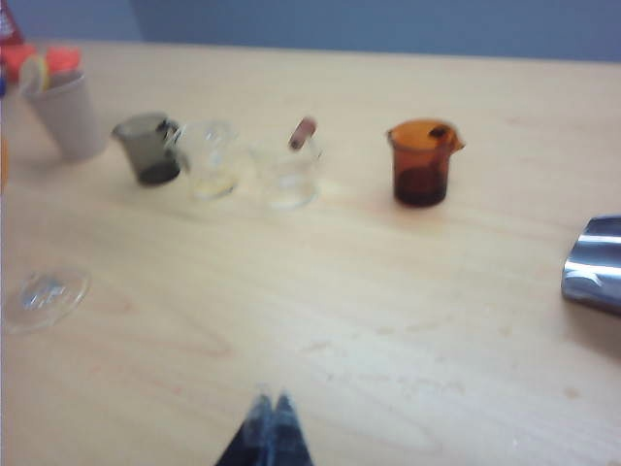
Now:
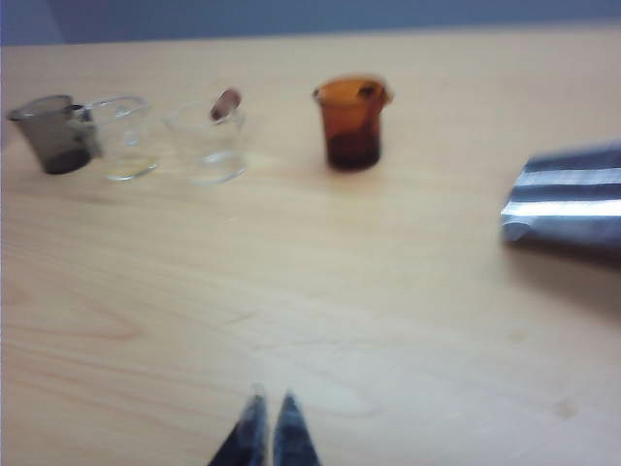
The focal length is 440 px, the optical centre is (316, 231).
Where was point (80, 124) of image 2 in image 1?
[174, 145]
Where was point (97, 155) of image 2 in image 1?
[184, 171]
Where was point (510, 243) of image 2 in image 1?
[571, 298]
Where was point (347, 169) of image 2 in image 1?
[415, 205]
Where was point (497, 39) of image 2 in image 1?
[571, 67]
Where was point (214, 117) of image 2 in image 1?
[293, 147]
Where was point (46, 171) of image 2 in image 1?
[139, 181]
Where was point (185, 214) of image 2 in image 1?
[265, 238]
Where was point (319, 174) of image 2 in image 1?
[387, 207]
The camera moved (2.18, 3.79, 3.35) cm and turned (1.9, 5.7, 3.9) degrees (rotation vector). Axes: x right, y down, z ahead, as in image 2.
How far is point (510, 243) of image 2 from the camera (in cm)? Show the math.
Match in image 1: (571, 298)
Lens distortion: small
Corrected for the turn = (571, 298) rotated by (-1.9, -5.7, -3.9) degrees = (521, 294)
Disparity in y = 294 - 243 = 51 px
Pixels from centre = 294 - 231 = 63 px
Depth = (focal length × move down - pixels from centre × move ahead) / disparity = (440 × 3.79 - 63 × 3.35) / 51 = (1667.6 - 211.05) / 51 = 1456.55 / 51 = 28.6 cm
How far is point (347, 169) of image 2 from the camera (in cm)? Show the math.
Match in image 1: (415, 205)
Lens distortion: small
Corrected for the turn = (415, 205) rotated by (-1.9, -5.7, -3.9) degrees = (368, 215)
Disparity in y = 215 - 169 = 46 px
Pixels from centre = 215 - 231 = -16 px
Depth = (focal length × move down - pixels from centre × move ahead) / disparity = (440 × 3.79 - (-16) × 3.35) / 46 = (1667.6 - (-53.6)) / 46 = 1721.2 / 46 = 37.4 cm
